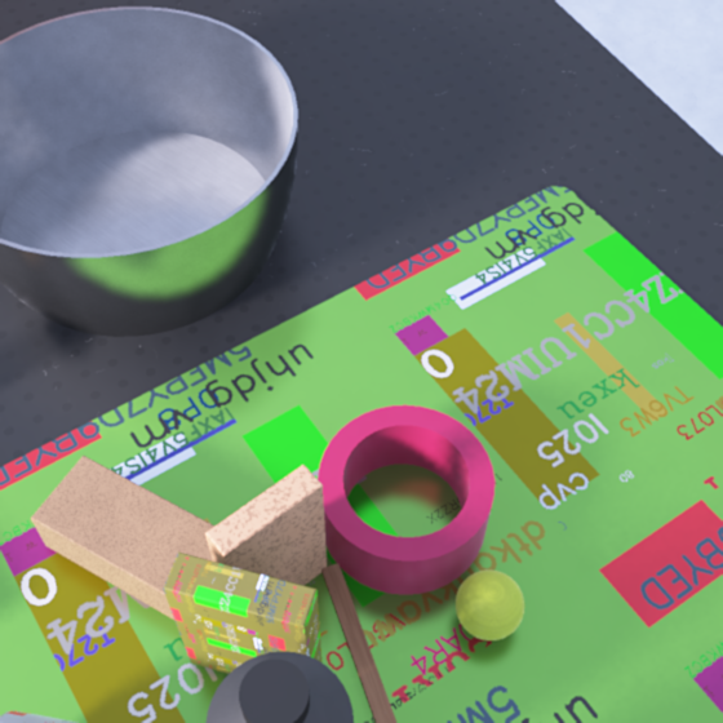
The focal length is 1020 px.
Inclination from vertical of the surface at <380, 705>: 89°
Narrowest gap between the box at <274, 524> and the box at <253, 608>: 0.005 m
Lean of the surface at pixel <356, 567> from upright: 0°
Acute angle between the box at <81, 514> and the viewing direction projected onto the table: 61°
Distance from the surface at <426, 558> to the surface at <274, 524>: 0.098 m
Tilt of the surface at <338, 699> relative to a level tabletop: 54°
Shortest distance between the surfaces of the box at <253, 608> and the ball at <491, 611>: 0.081 m
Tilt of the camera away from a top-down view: 36°
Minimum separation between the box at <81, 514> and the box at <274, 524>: 0.007 m
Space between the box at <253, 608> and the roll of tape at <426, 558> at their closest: 0.054 m
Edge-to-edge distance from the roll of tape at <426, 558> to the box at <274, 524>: 0.007 m
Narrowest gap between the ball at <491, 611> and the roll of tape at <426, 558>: 0.010 m
